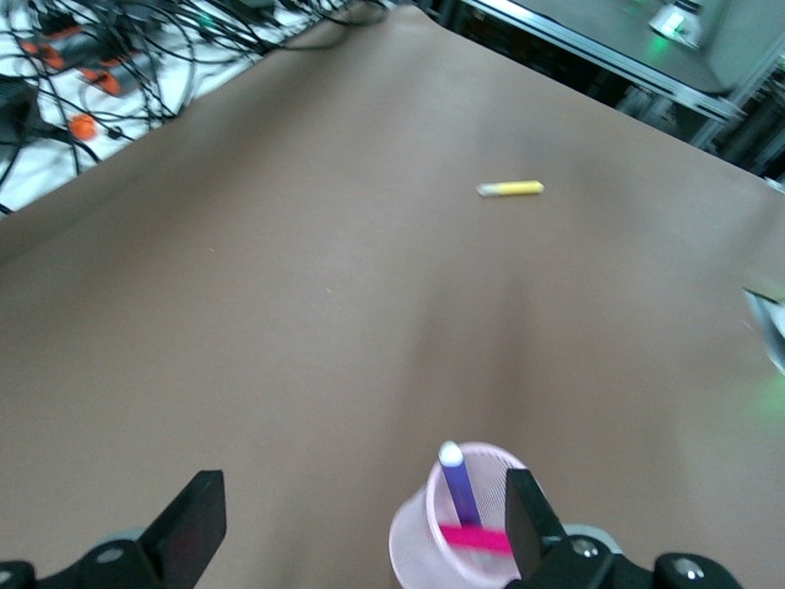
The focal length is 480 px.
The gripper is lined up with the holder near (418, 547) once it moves 25 mm right and 122 mm down.
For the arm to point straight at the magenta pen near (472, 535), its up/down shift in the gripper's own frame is 115 mm down.
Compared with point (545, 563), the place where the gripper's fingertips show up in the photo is higher.
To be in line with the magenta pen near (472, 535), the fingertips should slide 63 mm right.
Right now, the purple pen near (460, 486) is 182 mm from the gripper tips.
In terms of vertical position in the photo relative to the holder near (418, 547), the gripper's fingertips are further up.
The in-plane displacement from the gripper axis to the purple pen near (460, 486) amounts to 54 mm right and 80 mm down.
